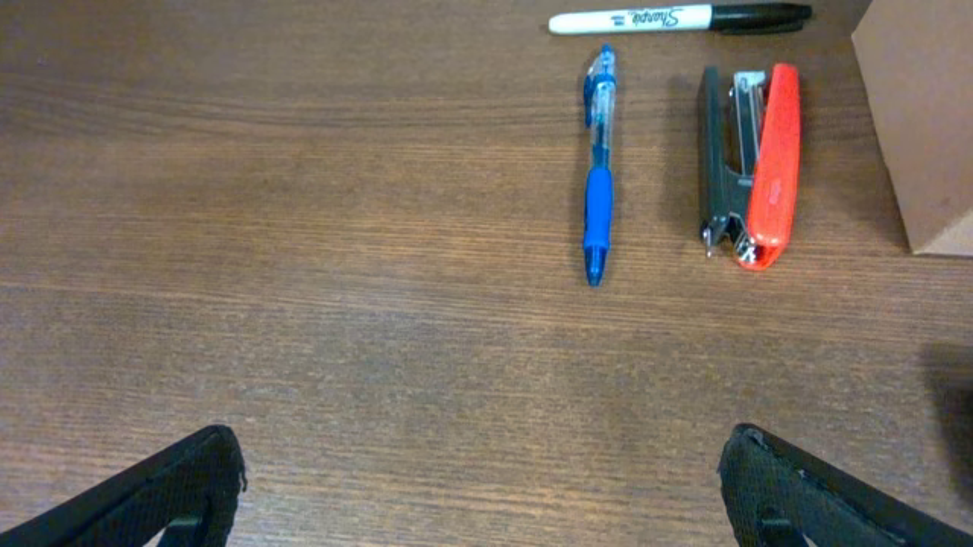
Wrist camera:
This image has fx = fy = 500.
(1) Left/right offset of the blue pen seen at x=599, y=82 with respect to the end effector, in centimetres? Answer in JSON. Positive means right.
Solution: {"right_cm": 5.7}
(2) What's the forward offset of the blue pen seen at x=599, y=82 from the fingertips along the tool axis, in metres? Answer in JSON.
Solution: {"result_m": 0.198}
